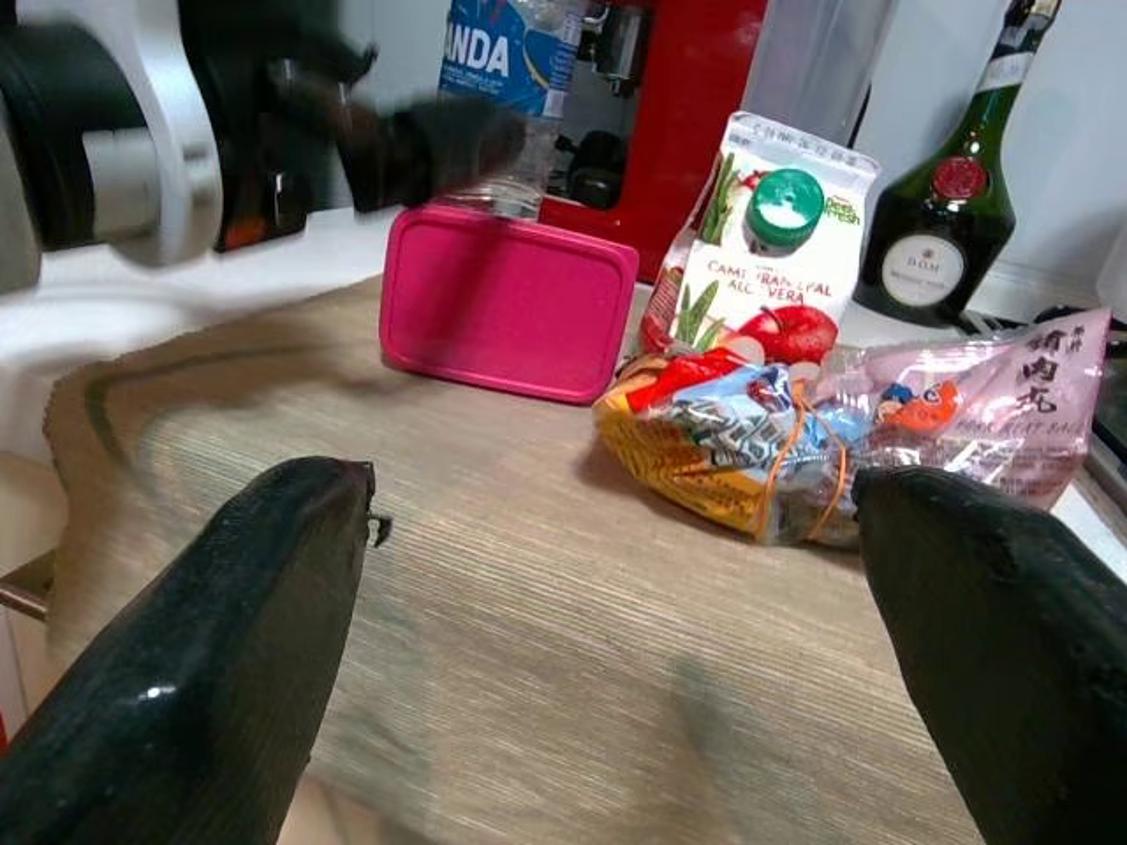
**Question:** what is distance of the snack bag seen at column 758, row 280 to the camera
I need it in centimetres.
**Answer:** Its depth is about 28.4 cm.

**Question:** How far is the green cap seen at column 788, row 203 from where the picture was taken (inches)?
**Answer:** About 10.9 in.

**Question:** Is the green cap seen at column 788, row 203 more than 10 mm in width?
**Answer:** Yep.

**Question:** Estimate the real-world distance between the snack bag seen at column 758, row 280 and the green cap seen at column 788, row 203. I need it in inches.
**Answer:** Roughly 1.2 in in a straight line.

